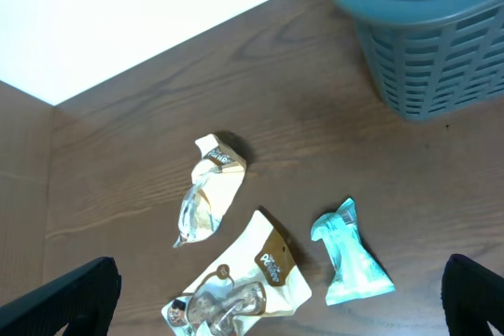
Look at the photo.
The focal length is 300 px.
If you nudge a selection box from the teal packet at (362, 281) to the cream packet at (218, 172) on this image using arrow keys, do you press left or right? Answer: left
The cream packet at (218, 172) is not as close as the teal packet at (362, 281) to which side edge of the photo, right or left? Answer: right
